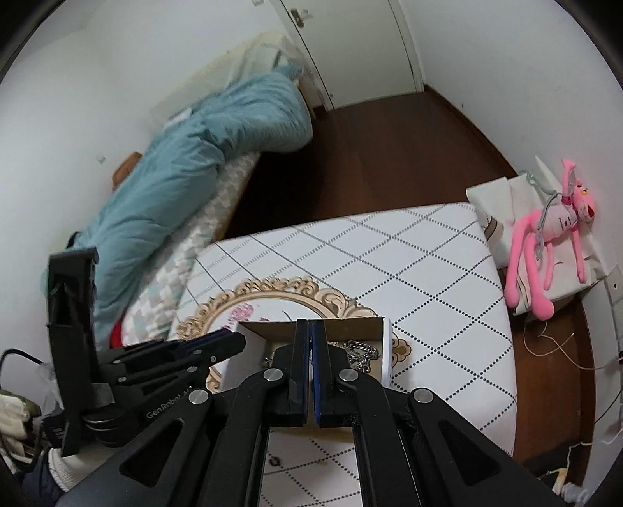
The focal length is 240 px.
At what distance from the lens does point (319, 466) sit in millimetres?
207

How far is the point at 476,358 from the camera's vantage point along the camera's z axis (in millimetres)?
209

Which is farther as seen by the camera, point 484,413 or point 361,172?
point 361,172

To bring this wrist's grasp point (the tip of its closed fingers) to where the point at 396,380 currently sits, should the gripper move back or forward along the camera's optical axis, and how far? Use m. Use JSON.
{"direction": "forward", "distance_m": 0.108}

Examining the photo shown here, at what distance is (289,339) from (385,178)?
101.8cm

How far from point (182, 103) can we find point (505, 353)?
8.661 feet

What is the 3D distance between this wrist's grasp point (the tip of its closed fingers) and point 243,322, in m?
0.173

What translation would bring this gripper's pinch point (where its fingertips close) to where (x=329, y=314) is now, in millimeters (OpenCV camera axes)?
(25, 31, 189)

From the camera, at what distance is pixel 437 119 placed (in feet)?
4.030

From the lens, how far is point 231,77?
1.486 meters

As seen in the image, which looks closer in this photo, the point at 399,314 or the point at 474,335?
the point at 474,335

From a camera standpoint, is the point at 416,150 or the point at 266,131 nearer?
the point at 266,131

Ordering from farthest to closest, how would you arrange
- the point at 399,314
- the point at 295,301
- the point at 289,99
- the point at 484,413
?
the point at 289,99 > the point at 295,301 > the point at 399,314 > the point at 484,413

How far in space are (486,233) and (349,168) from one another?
1.006 meters

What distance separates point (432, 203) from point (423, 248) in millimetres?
730

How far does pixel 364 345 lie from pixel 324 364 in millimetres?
199

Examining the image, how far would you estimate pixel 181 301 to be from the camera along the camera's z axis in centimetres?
46.0

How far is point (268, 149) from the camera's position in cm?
90.9

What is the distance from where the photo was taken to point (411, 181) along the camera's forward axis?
1.009m

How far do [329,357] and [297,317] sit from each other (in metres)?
0.246

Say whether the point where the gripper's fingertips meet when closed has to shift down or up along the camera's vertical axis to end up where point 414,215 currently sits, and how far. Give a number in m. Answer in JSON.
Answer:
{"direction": "up", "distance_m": 0.116}

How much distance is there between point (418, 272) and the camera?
29.9cm

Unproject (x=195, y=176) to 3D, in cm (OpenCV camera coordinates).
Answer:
(-29.9, -23.2, 54.6)

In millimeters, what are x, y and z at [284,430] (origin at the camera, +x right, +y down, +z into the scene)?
(-32, 207, 248)

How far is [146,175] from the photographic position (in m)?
0.581

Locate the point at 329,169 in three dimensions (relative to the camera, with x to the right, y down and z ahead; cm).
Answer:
(11.1, -54.4, 129.4)

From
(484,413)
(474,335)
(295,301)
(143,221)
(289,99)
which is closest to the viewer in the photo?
(484,413)
